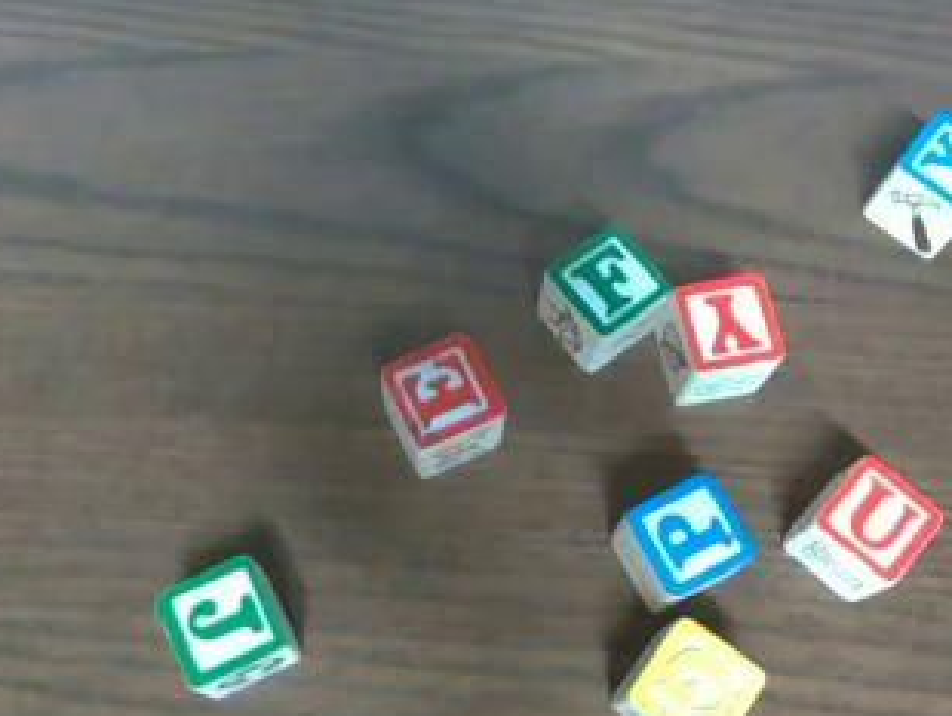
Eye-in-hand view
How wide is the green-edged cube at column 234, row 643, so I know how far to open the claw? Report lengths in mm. 31
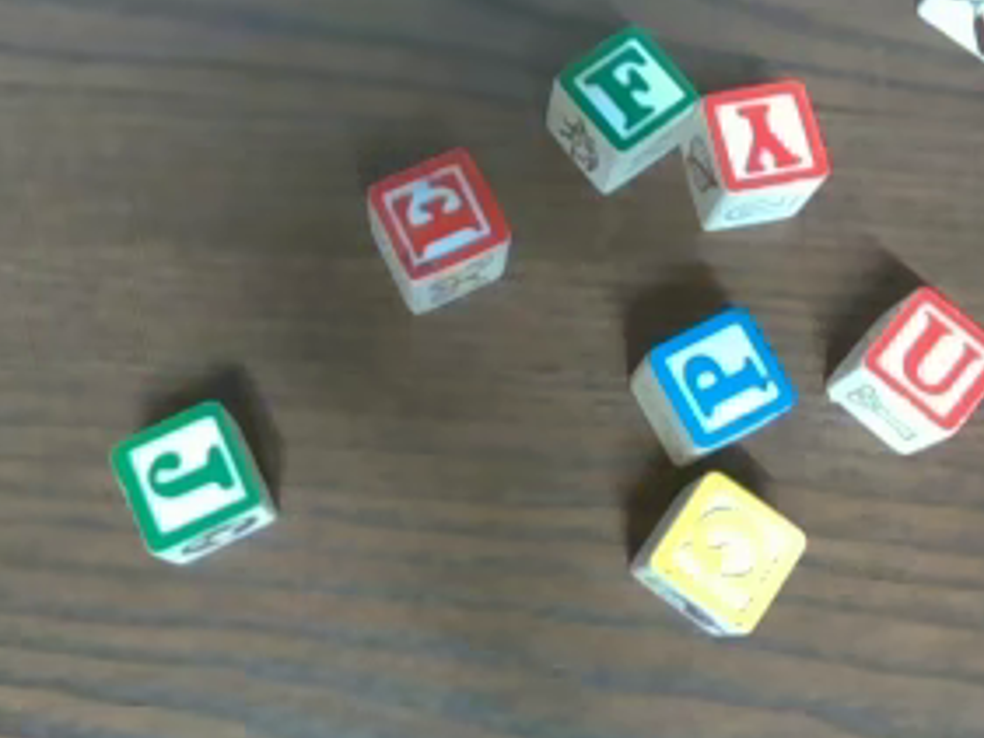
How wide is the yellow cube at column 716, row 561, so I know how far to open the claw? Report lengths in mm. 33
